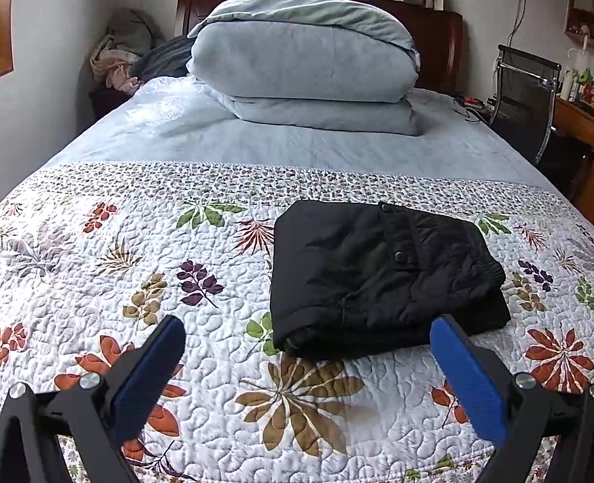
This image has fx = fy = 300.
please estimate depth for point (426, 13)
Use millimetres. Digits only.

1277

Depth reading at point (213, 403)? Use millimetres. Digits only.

280

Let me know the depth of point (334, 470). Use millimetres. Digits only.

230

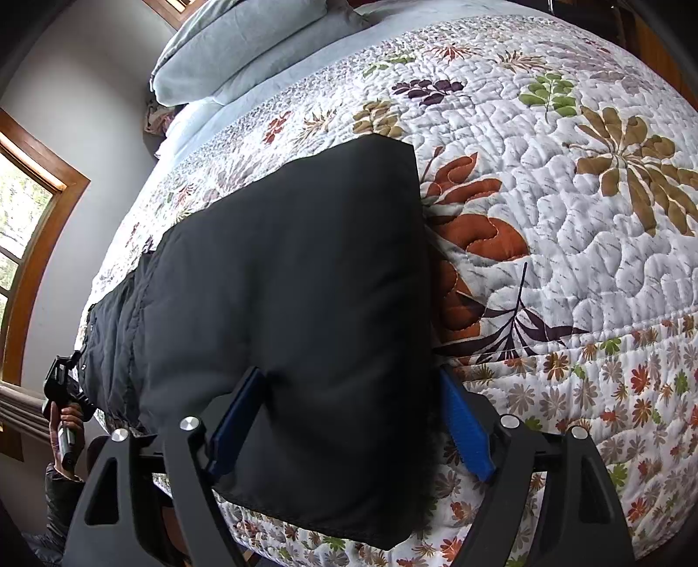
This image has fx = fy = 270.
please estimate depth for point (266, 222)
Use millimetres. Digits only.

133

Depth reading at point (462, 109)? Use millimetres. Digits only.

168

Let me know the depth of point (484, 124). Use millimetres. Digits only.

150

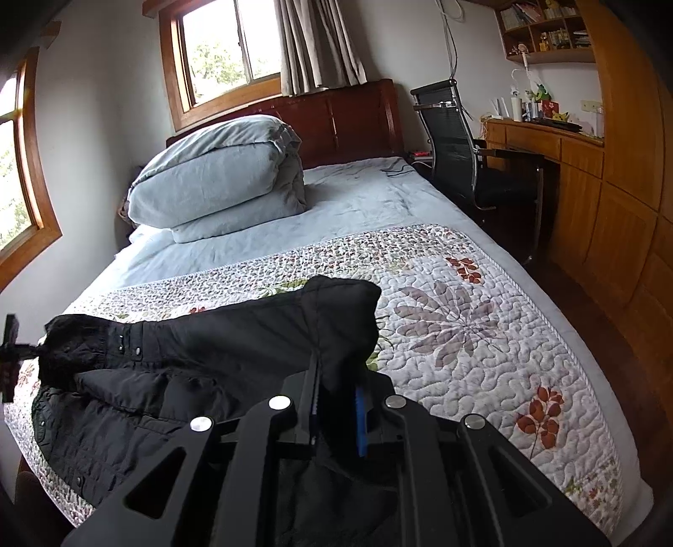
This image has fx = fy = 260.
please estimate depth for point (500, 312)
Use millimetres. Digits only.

330

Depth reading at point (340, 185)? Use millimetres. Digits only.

1065

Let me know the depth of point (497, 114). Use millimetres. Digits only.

1415

